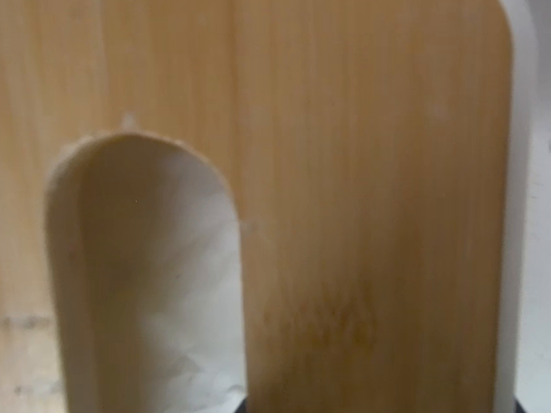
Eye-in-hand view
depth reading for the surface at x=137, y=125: 70 mm.
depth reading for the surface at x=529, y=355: 164 mm.
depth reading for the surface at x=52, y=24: 70 mm.
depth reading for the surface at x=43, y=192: 78 mm.
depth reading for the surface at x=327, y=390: 67 mm.
